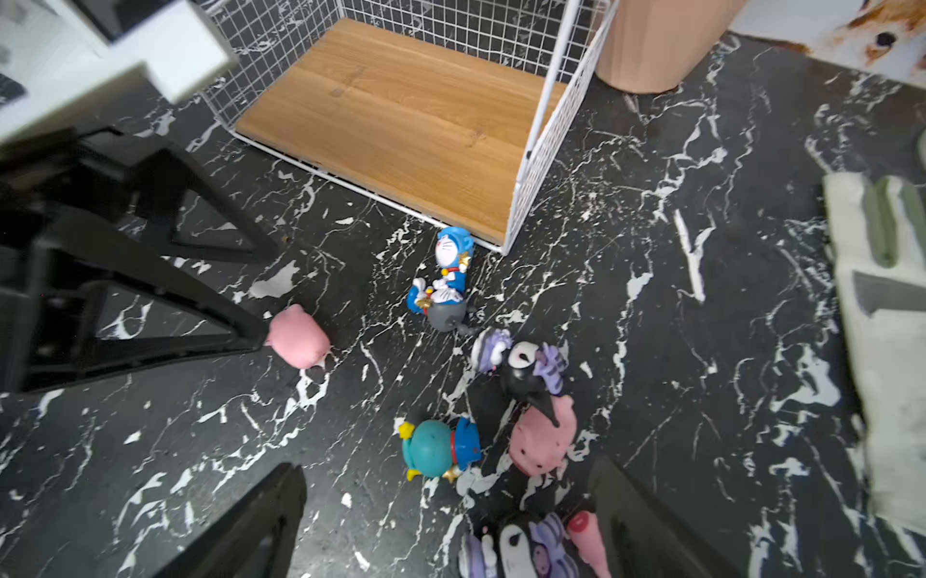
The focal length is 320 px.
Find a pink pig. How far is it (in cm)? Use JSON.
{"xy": [541, 442], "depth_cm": 18.9}
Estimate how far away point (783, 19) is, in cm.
36.0
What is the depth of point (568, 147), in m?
0.310
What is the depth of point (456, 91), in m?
0.327
